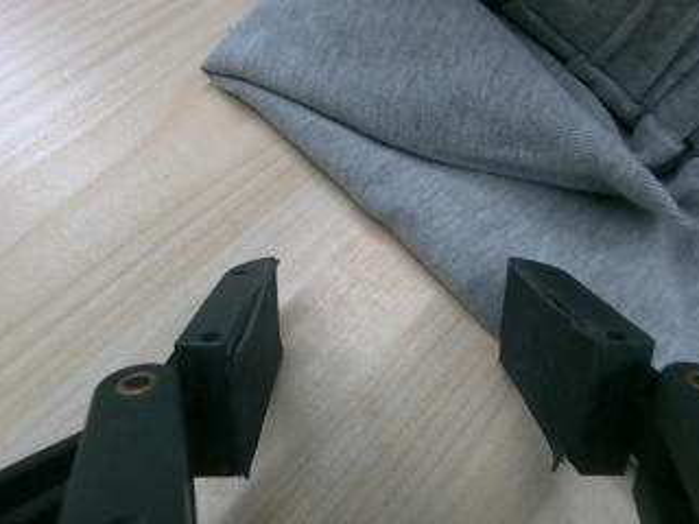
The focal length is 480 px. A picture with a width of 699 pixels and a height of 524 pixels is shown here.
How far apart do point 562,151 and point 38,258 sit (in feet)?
0.42

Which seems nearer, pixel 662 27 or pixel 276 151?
pixel 662 27

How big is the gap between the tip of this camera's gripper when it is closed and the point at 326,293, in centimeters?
1.8

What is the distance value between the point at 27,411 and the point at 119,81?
3.96 inches

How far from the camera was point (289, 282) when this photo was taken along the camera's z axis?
0.12 meters

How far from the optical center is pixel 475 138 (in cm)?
11.3

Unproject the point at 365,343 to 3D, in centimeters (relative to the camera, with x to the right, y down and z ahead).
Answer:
(0.4, 1.9, 11.3)

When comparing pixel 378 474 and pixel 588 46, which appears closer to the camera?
pixel 378 474

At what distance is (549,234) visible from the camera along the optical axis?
0.335 feet

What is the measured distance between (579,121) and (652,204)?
2.2 cm

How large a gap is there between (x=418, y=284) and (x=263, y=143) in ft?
0.20

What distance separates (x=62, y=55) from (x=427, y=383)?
0.505ft

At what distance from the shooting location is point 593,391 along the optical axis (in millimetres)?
66

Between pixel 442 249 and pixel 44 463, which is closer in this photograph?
pixel 44 463

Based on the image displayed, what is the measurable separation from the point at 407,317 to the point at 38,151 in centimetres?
11.6

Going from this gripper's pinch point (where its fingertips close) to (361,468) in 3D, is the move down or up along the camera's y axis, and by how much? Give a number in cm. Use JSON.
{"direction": "down", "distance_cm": 3.6}

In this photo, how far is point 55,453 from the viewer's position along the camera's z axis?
0.06 meters

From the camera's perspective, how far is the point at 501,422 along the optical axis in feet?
0.34

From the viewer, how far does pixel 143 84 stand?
0.15 m

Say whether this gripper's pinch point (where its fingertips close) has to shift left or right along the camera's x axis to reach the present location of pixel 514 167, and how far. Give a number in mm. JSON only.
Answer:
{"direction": "right", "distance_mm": 26}

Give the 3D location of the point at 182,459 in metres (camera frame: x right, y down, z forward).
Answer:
(-0.018, 0.022, 0.052)

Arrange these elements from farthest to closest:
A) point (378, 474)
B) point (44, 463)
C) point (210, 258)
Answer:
point (210, 258)
point (378, 474)
point (44, 463)

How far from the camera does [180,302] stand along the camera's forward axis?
0.383ft

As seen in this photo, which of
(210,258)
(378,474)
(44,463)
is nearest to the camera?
(44,463)

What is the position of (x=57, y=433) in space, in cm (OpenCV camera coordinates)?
(-6.3, 3.7, 10.3)

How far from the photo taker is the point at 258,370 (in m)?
0.08

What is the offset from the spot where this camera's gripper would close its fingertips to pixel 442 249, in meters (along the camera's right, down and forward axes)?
(0.011, -0.010, 0.001)
